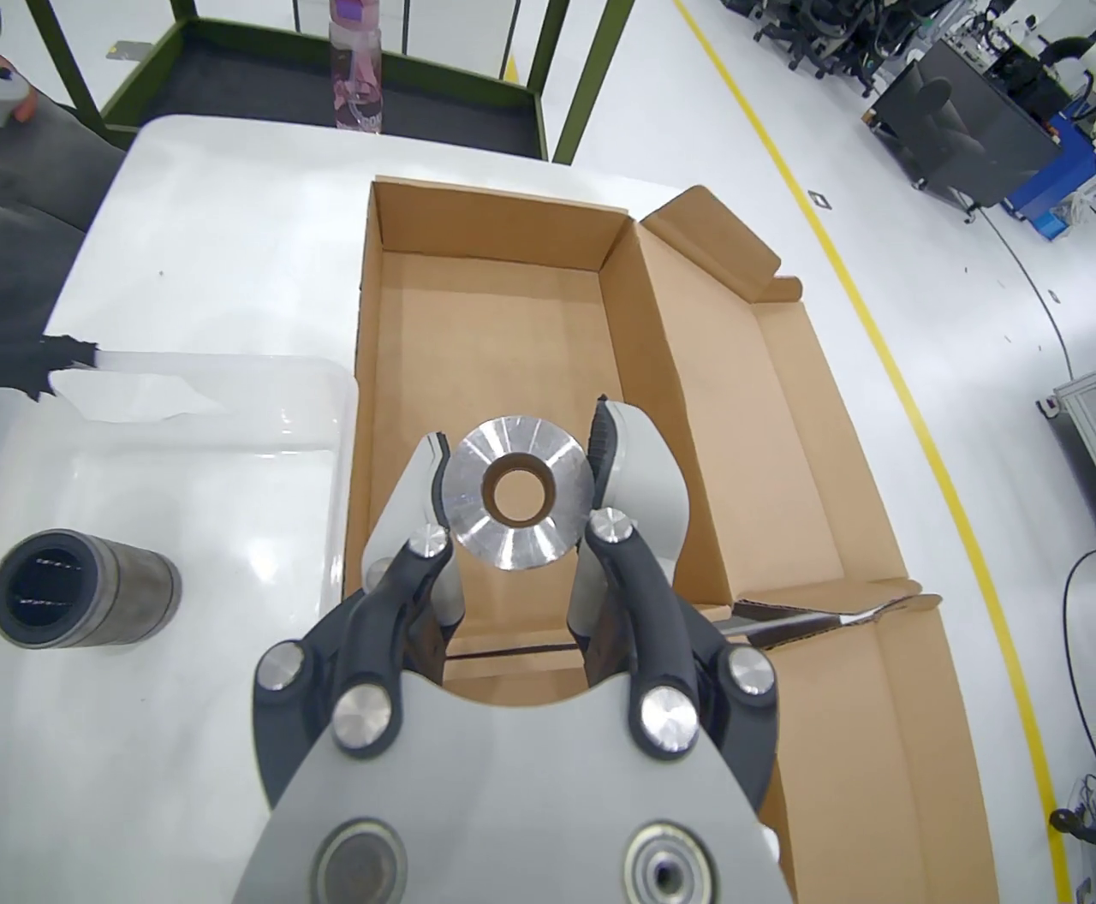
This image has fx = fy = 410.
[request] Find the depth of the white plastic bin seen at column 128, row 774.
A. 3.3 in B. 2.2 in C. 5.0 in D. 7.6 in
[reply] D. 7.6 in
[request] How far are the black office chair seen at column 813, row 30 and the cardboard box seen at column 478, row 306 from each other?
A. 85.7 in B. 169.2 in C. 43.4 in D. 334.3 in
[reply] B. 169.2 in
